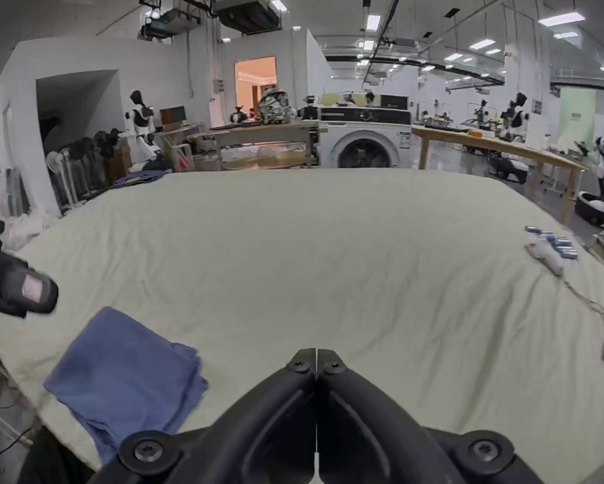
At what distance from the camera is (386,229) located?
532mm

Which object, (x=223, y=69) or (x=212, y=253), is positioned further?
(x=223, y=69)

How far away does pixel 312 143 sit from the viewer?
173.2 centimetres

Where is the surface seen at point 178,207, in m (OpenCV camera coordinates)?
(-0.402, -0.112, 0.724)

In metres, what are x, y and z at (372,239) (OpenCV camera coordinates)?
(0.148, -0.005, 0.496)

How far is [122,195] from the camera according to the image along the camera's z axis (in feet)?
2.943

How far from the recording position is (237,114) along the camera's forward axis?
11.010 feet

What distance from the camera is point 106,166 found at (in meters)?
3.594

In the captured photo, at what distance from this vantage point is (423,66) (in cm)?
572.0

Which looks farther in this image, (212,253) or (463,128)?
(463,128)

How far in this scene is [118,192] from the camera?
95.2cm

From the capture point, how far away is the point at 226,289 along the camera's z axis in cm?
38.8

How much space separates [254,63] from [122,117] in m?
3.675

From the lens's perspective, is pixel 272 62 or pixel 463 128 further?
pixel 272 62

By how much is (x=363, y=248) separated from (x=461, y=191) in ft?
1.861

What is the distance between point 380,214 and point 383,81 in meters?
8.020

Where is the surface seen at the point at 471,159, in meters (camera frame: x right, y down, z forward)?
(4.006, -1.984, 4.654)

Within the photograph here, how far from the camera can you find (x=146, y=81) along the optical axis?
12.724ft

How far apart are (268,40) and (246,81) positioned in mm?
1329

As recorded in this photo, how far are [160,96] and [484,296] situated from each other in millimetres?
6408

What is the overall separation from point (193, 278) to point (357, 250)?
0.315 m

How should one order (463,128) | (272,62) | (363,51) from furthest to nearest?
(363,51) → (272,62) → (463,128)

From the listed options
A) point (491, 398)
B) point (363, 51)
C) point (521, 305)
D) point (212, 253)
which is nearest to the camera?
point (491, 398)
